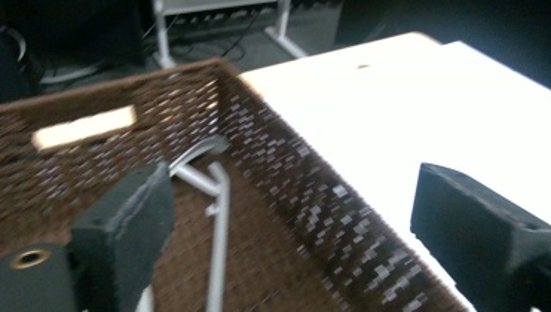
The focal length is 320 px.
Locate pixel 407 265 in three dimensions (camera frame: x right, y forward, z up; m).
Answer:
(0.082, 0.201, -0.068)

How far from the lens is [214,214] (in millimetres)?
326

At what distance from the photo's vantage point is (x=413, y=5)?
145.7 cm

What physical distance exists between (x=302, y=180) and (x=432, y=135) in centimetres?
29.4

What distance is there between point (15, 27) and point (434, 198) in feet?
5.954

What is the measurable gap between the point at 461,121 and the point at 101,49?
1.504 metres

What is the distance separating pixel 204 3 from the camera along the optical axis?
180.5cm

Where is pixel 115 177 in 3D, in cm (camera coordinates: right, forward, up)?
(-16.7, 32.8, -2.2)

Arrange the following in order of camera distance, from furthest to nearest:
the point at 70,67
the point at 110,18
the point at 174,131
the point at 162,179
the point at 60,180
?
the point at 70,67, the point at 110,18, the point at 174,131, the point at 60,180, the point at 162,179

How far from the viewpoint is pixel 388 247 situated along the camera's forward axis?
21.1 cm

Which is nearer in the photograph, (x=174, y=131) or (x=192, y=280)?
(x=192, y=280)

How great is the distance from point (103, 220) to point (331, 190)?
7.75 inches

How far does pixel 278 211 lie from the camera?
32.6 cm

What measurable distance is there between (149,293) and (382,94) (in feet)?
1.458

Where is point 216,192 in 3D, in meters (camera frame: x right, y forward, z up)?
(-0.063, 0.339, -0.039)

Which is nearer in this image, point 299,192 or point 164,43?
point 299,192

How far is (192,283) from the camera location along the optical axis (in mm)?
277

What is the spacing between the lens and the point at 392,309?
0.224m

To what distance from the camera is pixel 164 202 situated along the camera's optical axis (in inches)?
3.44

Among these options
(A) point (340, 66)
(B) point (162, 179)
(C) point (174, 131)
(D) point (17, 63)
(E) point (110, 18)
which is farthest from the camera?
(E) point (110, 18)

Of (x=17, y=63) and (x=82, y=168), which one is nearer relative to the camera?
(x=82, y=168)

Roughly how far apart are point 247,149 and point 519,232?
0.287 metres

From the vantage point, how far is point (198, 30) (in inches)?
83.00
